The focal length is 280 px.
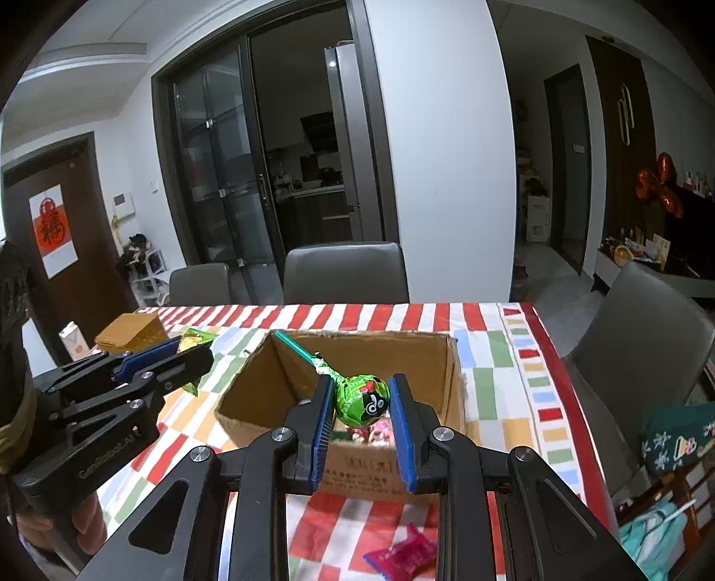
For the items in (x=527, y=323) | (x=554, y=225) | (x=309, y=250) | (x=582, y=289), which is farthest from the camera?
(x=554, y=225)

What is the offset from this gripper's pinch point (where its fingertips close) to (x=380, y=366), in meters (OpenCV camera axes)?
(0.022, 0.035, 0.207)

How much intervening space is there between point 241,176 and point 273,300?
90.8 centimetres

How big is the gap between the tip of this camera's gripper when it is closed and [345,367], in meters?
0.225

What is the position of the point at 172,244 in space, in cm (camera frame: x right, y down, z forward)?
(-144.4, -48.9, 170.8)

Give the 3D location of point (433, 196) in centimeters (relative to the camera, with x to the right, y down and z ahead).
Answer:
(34.2, -53.0, 120.3)

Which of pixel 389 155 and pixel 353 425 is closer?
pixel 353 425

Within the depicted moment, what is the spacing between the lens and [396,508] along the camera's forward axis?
26.1cm

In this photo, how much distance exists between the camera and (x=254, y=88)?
113.9cm

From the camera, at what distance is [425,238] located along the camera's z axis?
1.325m

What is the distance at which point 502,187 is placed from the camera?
1091 mm

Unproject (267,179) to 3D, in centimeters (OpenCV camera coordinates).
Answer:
(-55.6, -75.4, 142.9)

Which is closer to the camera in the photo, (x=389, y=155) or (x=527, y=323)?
(x=527, y=323)

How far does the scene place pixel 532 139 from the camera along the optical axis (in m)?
2.539

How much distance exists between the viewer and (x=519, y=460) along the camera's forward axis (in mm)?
63

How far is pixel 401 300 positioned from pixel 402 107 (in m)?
0.928

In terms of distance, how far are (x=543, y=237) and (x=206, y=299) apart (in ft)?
11.645

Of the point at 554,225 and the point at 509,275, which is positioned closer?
the point at 509,275

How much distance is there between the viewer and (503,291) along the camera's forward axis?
1.369 metres

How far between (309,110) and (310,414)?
380.6cm

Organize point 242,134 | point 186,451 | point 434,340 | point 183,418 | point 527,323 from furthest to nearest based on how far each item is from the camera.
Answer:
point 242,134, point 527,323, point 183,418, point 186,451, point 434,340

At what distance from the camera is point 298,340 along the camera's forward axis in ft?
1.126

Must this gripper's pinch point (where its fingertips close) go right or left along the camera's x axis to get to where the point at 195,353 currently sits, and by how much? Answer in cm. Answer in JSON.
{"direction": "left", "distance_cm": 9.9}

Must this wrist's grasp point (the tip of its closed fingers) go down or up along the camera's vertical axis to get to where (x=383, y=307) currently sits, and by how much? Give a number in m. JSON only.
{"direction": "up", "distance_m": 0.038}

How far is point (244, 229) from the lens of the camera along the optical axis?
166.8 centimetres

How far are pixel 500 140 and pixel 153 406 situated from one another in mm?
1404

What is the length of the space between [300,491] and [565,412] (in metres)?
0.427
